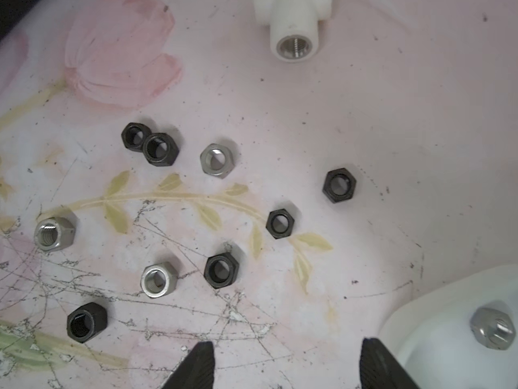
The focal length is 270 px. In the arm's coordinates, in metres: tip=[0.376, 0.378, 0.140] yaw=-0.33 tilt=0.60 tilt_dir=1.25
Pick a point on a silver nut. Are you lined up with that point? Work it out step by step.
Silver nut: pixel (54, 233)
Where the gripper would land, going straight down: (286, 293)
Offset right in the image ≈ -0.196 m
Offset up in the image ≈ 0.043 m
Image right, in the arm's axes = (cos(yaw), sin(yaw)) = (cos(-0.33), sin(-0.33)) = (0.946, -0.324)
Image up, in the arm's axes = (-sin(yaw), cos(yaw)) = (0.324, 0.946)
Move = offset right × image right + offset up × image up = -0.196 × (0.946, -0.324) + 0.043 × (0.324, 0.946) = (-0.171, 0.104) m
New position = tip + move = (0.376, 0.378) + (-0.171, 0.104) = (0.205, 0.482) m
Distance to move = √((-0.171)² + 0.104²) = 0.200 m
Lined up (within 0.02 m)? 0.200 ≥ 0.02, so no
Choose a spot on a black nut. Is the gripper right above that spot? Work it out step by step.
Black nut: pixel (86, 320)
Where the gripper would land, going straight down: (286, 293)
Offset right in the image ≈ -0.163 m
Offset up in the image ≈ -0.023 m
Image right, in the arm's axes = (cos(yaw), sin(yaw)) = (cos(-0.33), sin(-0.33)) = (0.946, -0.324)
Image up, in the arm's axes = (-sin(yaw), cos(yaw)) = (0.324, 0.946)
Move = offset right × image right + offset up × image up = -0.163 × (0.946, -0.324) + (-0.023) × (0.324, 0.946) = (-0.162, 0.031) m
New position = tip + move = (0.376, 0.378) + (-0.162, 0.031) = (0.214, 0.409) m
Distance to move = √((-0.162)² + 0.031²) = 0.165 m
Lined up (within 0.02 m)? 0.165 ≥ 0.02, so no
